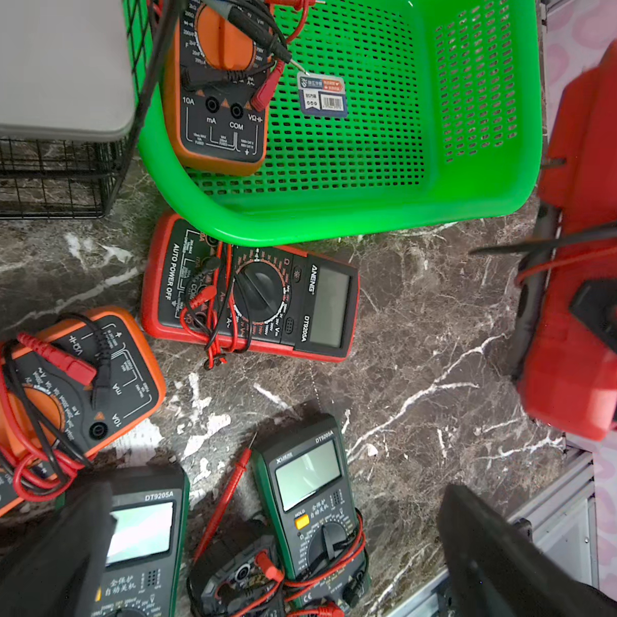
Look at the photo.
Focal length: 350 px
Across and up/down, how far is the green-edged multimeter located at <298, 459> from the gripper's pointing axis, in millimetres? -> Right: 21 mm and down: 158 mm
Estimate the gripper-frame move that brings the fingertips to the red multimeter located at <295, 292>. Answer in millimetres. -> Right: 17 mm, down: 31 mm and forward: 200 mm
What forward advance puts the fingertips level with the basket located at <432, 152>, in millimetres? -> About 364 mm
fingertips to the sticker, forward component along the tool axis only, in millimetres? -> About 311 mm
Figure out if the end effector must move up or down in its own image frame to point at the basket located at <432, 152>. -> Up
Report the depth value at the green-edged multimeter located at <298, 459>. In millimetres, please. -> About 300 mm
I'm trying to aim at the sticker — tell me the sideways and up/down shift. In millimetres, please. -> Right: 45 mm and up: 107 mm
